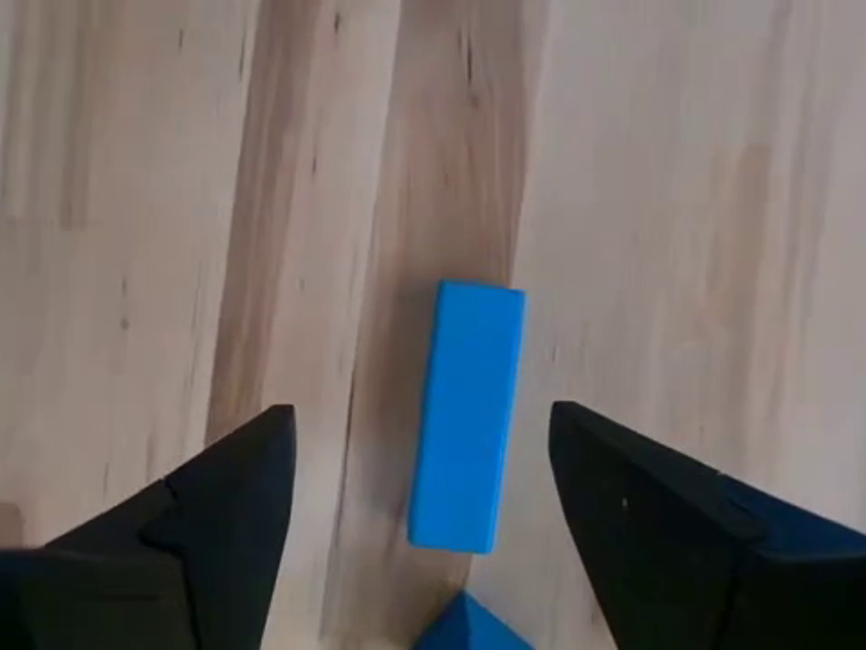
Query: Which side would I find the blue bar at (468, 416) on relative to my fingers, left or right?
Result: right
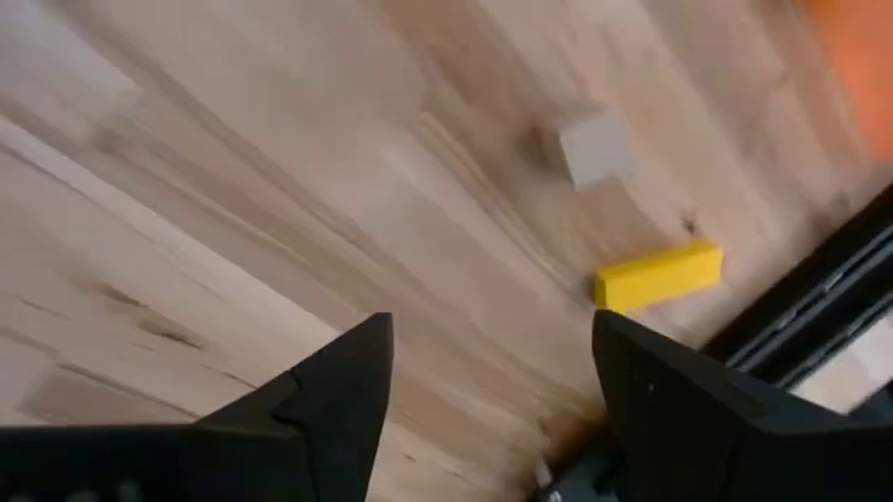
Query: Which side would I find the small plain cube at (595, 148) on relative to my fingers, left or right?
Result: right
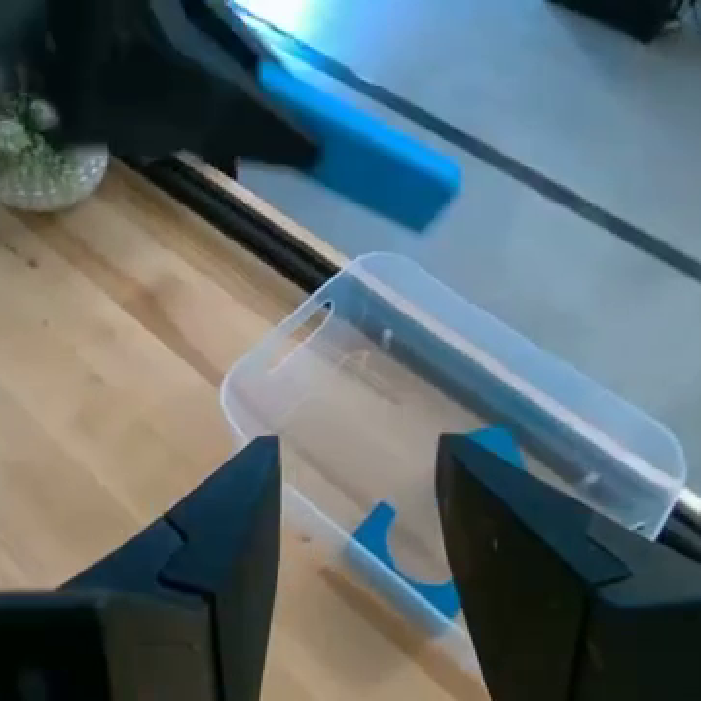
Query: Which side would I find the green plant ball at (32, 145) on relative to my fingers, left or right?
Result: left
